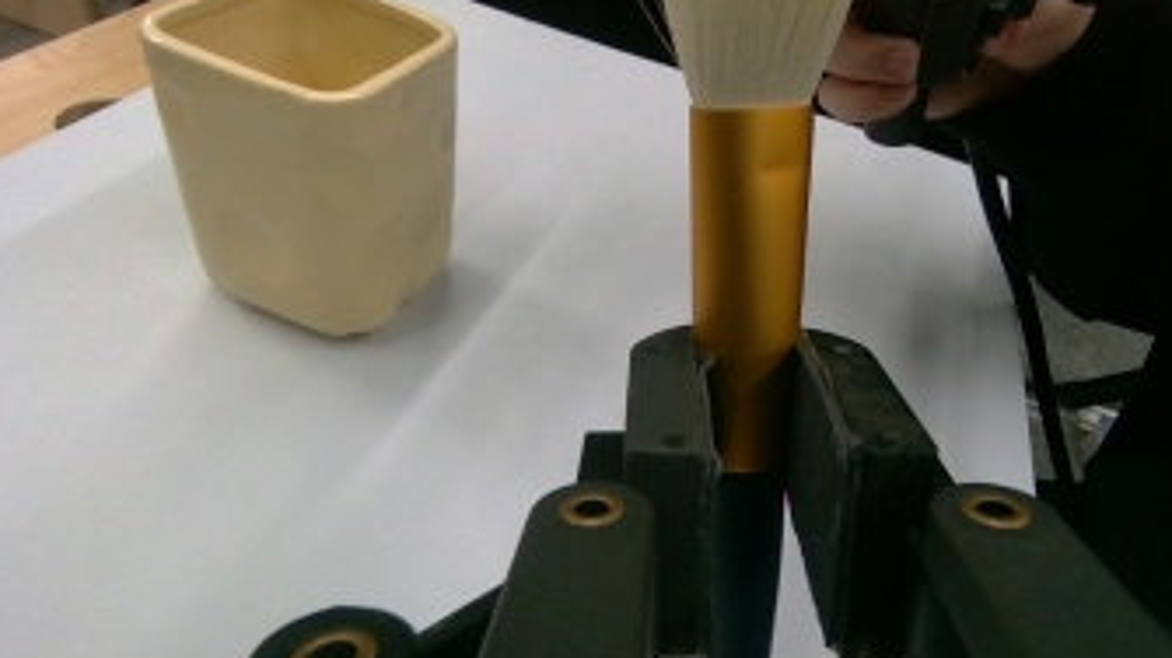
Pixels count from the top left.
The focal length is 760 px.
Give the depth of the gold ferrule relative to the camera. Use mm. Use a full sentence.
The photo places the gold ferrule at a depth of 83 mm.
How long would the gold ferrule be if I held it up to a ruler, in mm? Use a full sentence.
Taking its longest dimension, the gold ferrule measures about 42 mm.
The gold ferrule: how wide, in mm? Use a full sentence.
Side to side, the width of the gold ferrule is about 13 mm.
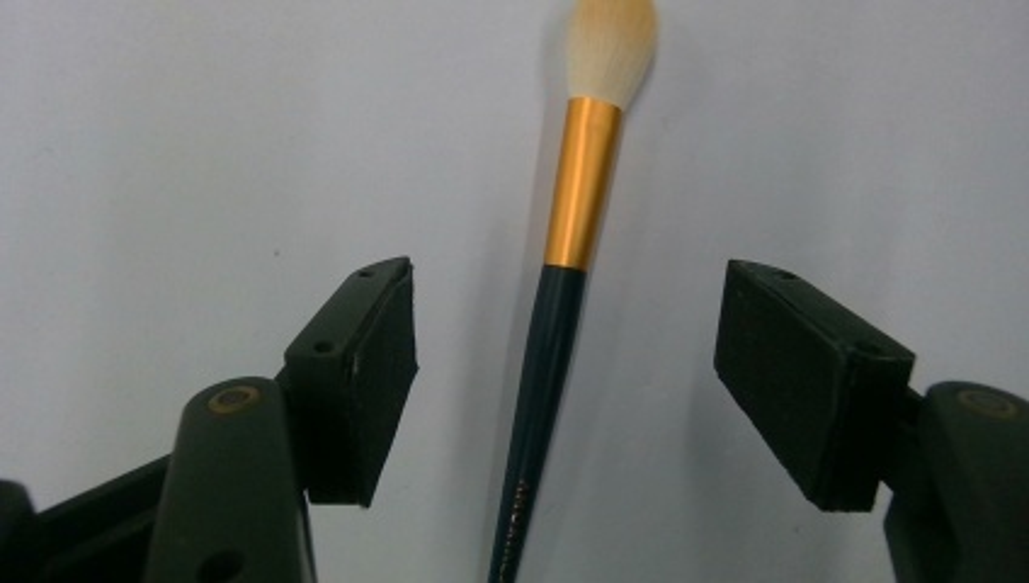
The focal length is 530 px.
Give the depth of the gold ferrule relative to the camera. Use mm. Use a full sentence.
The photo places the gold ferrule at a depth of 143 mm.
